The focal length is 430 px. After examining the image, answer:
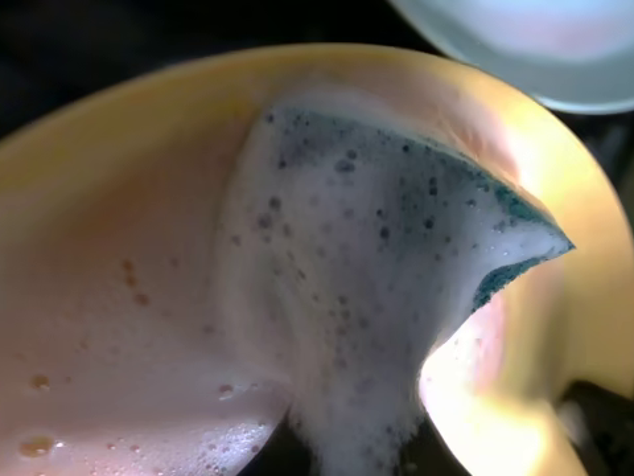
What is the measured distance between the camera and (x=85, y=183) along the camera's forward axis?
79mm

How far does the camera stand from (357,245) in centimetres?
7.5

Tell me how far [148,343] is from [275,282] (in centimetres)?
3.1

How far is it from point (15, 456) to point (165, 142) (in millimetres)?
69

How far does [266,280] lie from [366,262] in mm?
20

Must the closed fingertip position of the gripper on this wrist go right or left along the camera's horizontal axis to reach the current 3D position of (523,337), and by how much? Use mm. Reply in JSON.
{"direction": "right", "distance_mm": 54}

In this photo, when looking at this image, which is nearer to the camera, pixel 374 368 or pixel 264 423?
pixel 374 368

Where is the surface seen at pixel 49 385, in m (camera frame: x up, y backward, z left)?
(-0.029, -0.089, 0.052)

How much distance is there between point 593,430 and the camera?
0.384 feet

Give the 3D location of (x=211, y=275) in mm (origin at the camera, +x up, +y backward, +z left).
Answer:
(-8, -89, 21)

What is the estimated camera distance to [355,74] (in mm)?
85

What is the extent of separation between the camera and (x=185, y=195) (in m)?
0.085

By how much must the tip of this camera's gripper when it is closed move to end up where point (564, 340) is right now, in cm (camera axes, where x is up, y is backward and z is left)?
(0.2, -3.1, -6.9)

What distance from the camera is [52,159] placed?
0.248 ft

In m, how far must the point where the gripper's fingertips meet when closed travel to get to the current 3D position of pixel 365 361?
0.028

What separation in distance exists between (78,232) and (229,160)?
3.0cm

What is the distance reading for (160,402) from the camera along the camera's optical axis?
0.308ft

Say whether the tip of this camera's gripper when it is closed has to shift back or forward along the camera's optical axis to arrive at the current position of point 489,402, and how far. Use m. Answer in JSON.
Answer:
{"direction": "forward", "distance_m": 0.031}

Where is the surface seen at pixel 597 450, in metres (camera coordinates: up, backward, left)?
(-0.062, -0.116, -0.081)

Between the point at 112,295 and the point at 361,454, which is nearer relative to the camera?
the point at 361,454

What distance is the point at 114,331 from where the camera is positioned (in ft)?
0.293

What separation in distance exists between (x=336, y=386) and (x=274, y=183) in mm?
37

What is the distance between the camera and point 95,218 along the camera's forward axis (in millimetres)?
83
